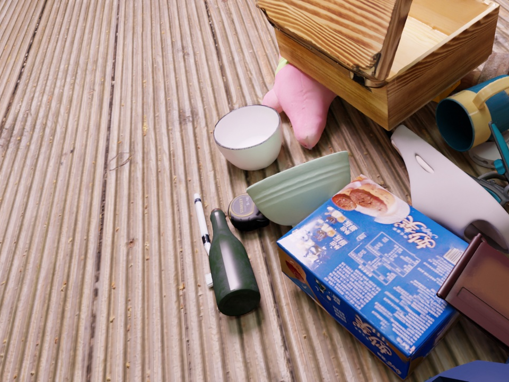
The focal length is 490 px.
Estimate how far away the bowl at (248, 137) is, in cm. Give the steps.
Edges: (213, 136), (282, 136)
Real size across the line of sight ≈ 11.7 cm
Apparent size = 282 - 213 = 69 px
Distance = focal length · real size / apparent size = 490 · 11.7 / 69 = 83.1 cm
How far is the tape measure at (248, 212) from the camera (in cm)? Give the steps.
Edges: (236, 196), (261, 227)
Real size across the line of sight ≈ 5.9 cm
Apparent size = √((261 - 236)² + (227 - 196)²) = 40 px
Distance = focal length · real size / apparent size = 490 · 5.9 / 40 = 72.3 cm
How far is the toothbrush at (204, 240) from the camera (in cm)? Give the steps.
Edges: (198, 193), (212, 287)
Real size across the line of sight ≈ 14.1 cm
Apparent size = √((212 - 198)² + (287 - 193)²) = 95 px
Distance = focal length · real size / apparent size = 490 · 14.1 / 95 = 72.7 cm
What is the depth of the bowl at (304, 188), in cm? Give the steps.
Edges: (258, 210), (350, 167)
Real size across the line of sight ≈ 14.1 cm
Apparent size = √((350 - 258)² + (210 - 167)²) = 102 px
Distance = focal length · real size / apparent size = 490 · 14.1 / 102 = 67.7 cm
